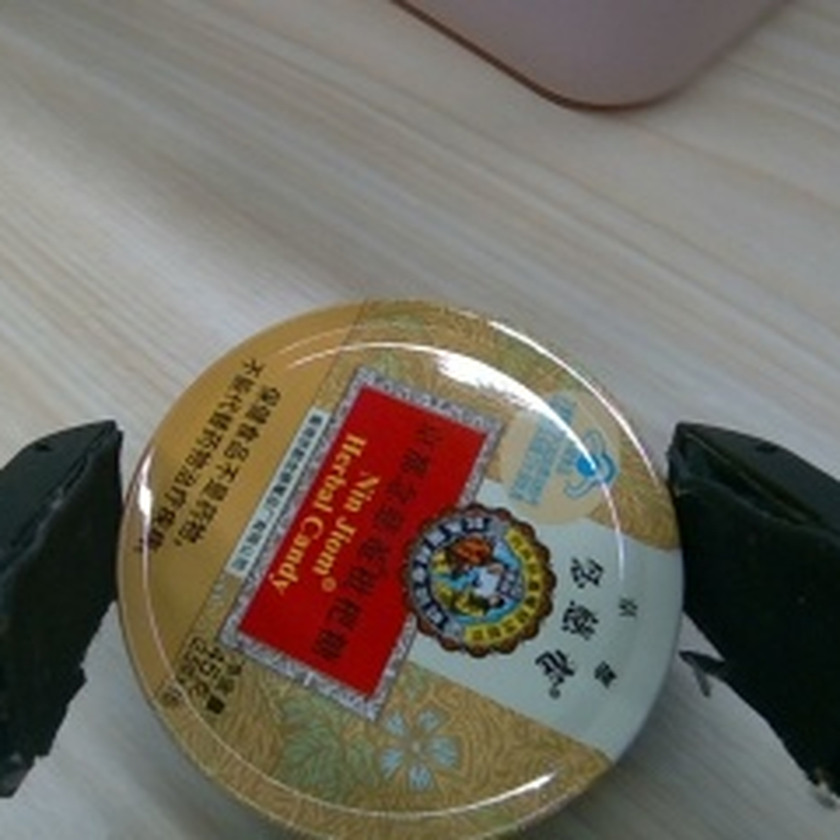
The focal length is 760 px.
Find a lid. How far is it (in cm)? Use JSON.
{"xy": [400, 565], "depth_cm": 9.2}
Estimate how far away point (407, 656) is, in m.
0.09
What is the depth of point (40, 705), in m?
0.07
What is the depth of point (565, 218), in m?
0.14
